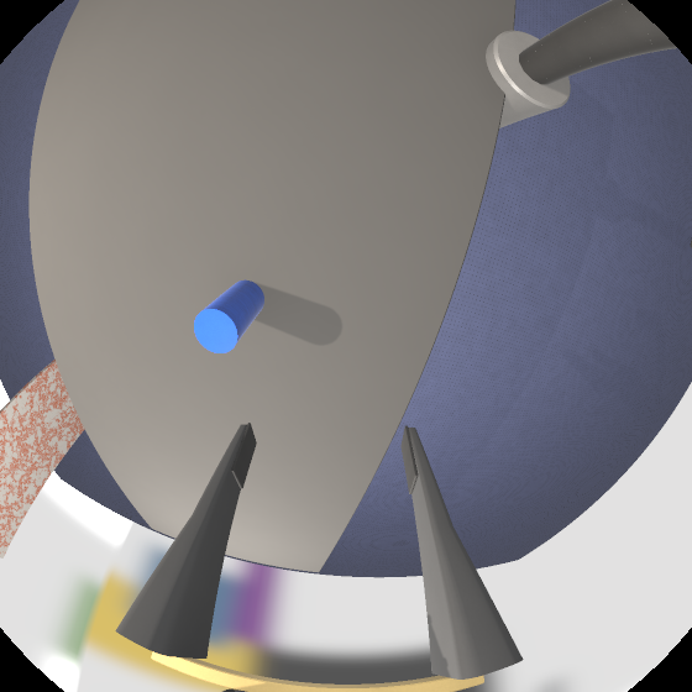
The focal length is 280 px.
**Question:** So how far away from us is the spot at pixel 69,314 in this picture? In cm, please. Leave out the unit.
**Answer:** 26.3

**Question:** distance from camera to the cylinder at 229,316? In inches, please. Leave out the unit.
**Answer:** 7.4

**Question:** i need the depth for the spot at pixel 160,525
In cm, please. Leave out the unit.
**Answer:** 61.4

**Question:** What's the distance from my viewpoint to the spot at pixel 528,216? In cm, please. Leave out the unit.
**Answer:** 93.5

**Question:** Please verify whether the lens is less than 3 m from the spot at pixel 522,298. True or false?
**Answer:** True.

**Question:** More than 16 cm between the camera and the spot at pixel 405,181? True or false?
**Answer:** True.

